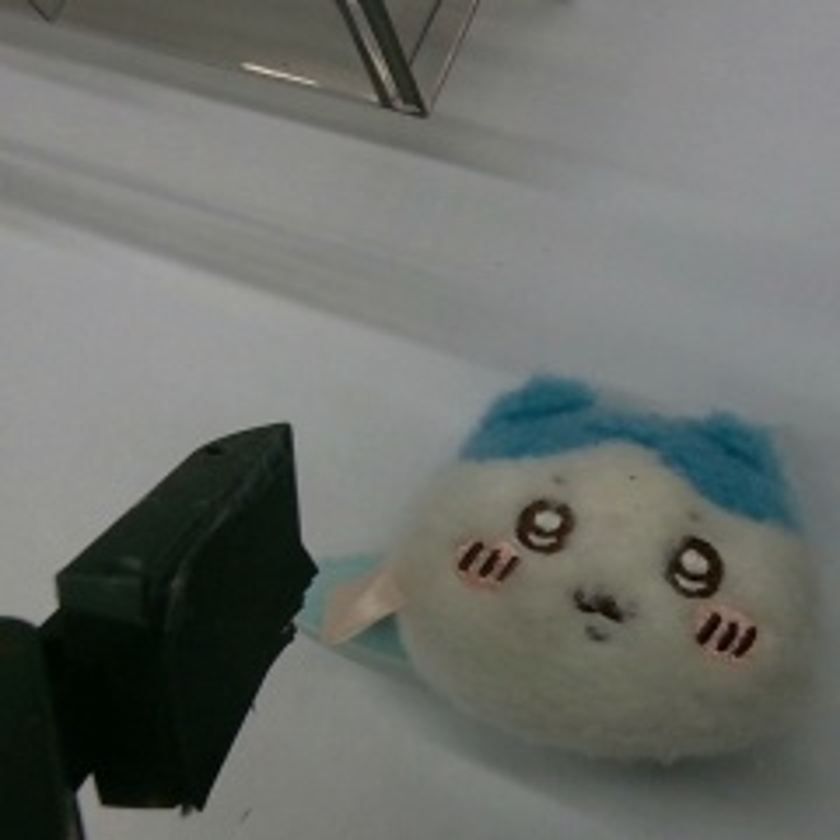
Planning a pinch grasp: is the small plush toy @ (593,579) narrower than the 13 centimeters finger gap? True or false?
True.
